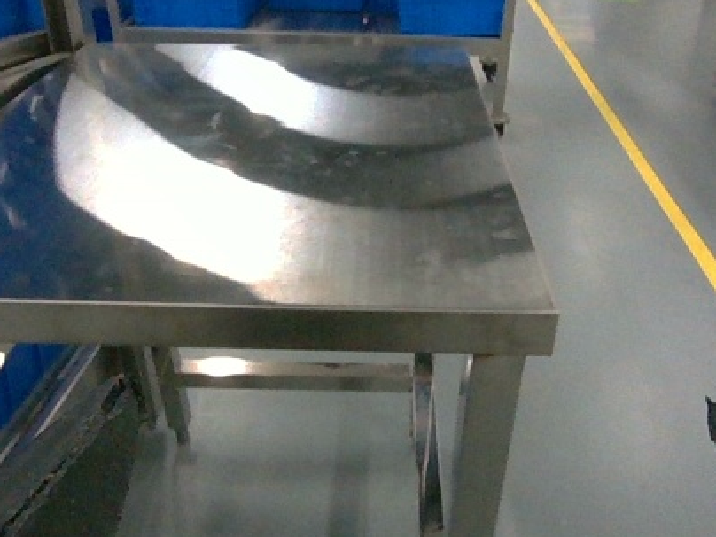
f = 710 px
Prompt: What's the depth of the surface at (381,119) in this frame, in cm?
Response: 77.2 cm

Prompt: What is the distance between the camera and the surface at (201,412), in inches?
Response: 58.9 in

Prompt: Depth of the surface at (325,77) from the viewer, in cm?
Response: 89.3 cm

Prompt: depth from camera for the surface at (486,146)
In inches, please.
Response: 27.8 in

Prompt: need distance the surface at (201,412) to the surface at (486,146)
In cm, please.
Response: 100.4 cm

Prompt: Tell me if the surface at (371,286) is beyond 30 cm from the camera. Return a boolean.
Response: true

